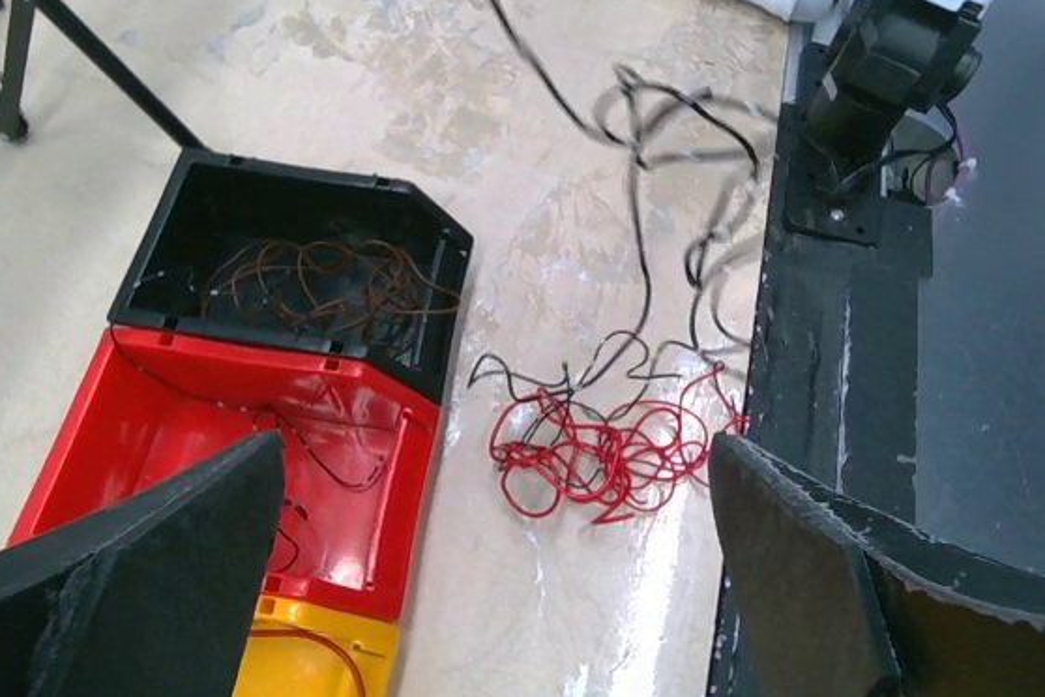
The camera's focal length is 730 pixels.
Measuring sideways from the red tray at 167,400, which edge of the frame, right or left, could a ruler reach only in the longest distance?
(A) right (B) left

A

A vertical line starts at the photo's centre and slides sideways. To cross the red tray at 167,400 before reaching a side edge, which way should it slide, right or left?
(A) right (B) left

B

